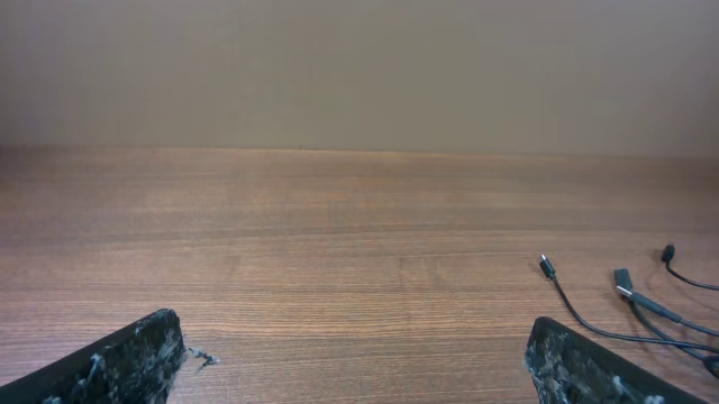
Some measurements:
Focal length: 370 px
end effector lateral offset to the small plug seen at column 545, row 264 - 191 millimeters right.
the small plug seen at column 545, row 264 along-axis offset from fingertips - 238 millimeters.
